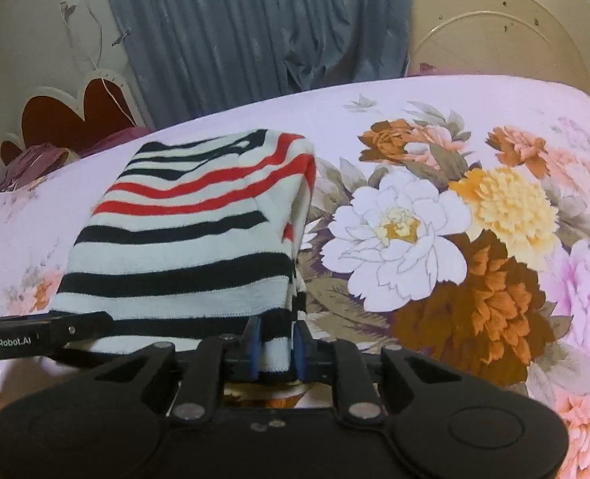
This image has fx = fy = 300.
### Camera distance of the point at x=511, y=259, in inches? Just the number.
7.1

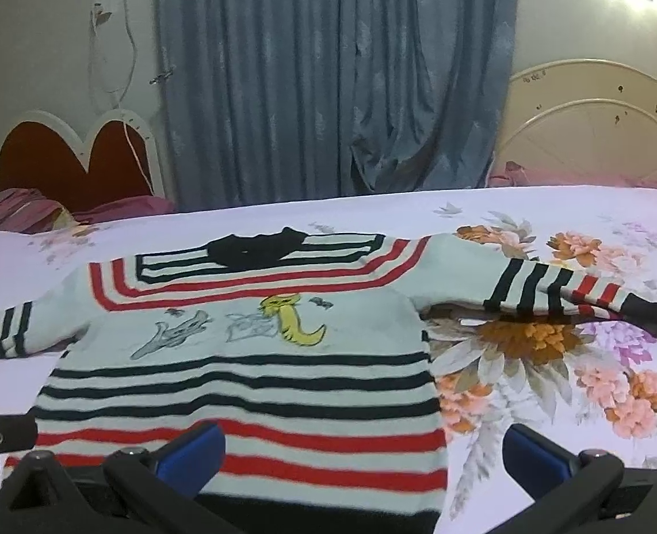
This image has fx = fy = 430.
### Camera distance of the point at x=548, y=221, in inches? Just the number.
26.7

